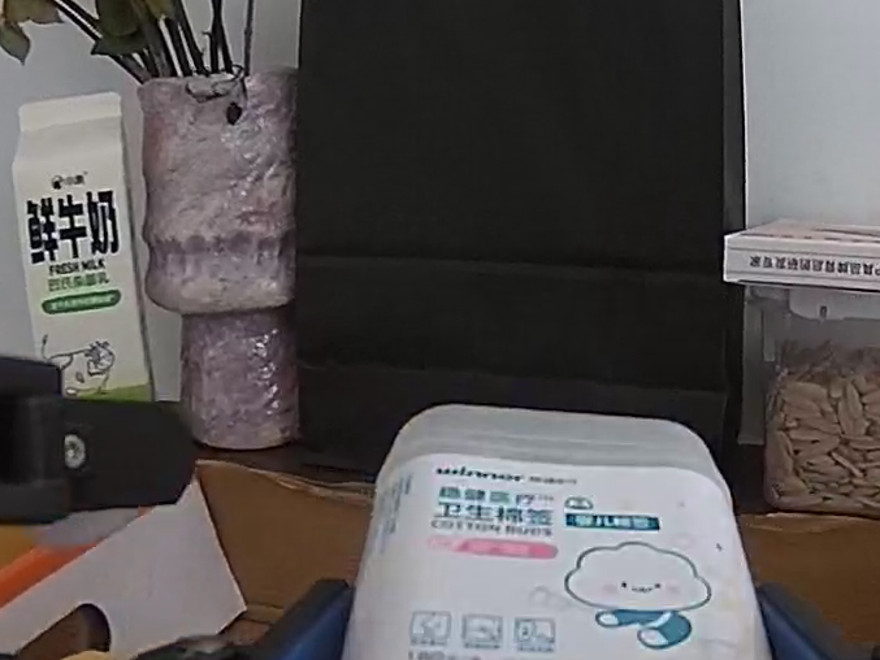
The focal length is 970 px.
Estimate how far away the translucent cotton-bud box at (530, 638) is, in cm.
12.3
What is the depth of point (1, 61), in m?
0.723
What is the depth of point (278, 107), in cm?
55.0
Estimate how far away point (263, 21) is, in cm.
63.8
